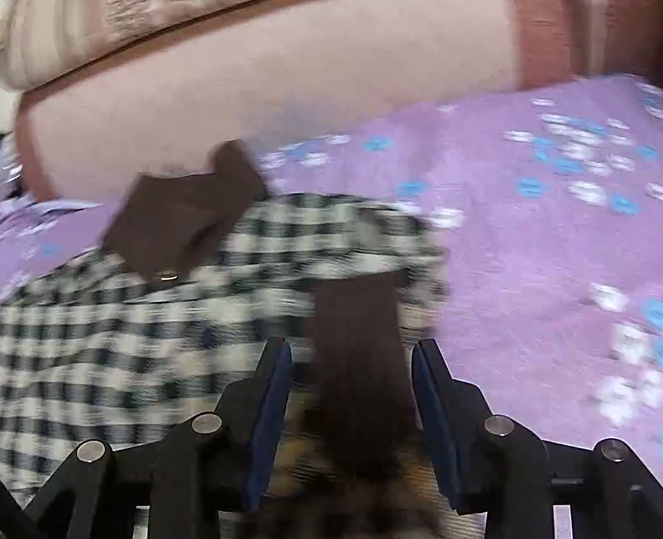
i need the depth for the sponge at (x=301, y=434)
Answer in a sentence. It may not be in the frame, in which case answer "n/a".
n/a
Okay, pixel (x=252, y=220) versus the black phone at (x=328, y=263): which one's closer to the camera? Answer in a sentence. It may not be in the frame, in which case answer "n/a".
n/a
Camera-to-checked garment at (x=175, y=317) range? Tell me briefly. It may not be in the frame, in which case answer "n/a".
Around 26.0 cm.
